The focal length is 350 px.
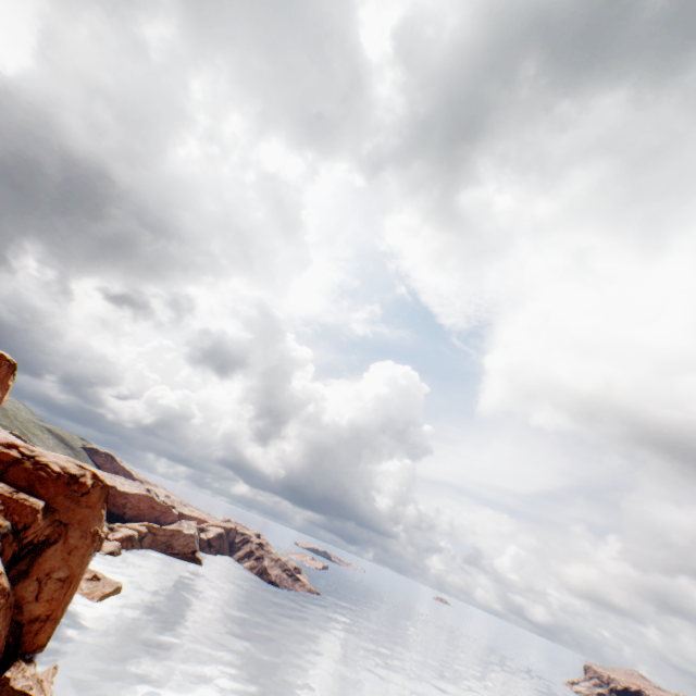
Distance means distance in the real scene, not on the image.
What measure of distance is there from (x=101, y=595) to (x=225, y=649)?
2351cm

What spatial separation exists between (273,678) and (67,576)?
37.4 m

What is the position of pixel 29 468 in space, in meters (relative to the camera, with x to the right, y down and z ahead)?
(-39.30, 14.85, 43.00)

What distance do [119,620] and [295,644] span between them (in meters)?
38.3

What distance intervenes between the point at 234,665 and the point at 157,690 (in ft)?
56.7

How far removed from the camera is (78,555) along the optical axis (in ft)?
150

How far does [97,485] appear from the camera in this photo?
49.7 metres

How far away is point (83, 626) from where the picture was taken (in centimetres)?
5047

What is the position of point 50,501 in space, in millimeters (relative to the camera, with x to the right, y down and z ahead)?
(-36671, 18973, 42906)

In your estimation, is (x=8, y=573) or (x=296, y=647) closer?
(x=8, y=573)

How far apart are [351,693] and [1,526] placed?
63952mm

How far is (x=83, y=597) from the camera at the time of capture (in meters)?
59.0

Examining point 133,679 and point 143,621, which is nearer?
point 133,679

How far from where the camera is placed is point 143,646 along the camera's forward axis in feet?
169

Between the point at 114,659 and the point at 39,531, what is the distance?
70.2ft

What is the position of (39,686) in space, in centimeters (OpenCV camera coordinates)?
(-3142, 3453, 3547)

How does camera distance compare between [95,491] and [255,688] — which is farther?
[255,688]

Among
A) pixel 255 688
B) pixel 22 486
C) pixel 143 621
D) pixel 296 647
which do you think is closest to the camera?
pixel 22 486

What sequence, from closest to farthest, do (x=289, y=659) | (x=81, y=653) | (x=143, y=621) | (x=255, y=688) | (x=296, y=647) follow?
(x=81, y=653) → (x=255, y=688) → (x=143, y=621) → (x=289, y=659) → (x=296, y=647)

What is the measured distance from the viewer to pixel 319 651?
3036 inches

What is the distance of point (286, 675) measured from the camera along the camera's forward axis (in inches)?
2378

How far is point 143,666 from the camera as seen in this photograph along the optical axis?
47.1m

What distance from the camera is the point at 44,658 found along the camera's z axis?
41.0m
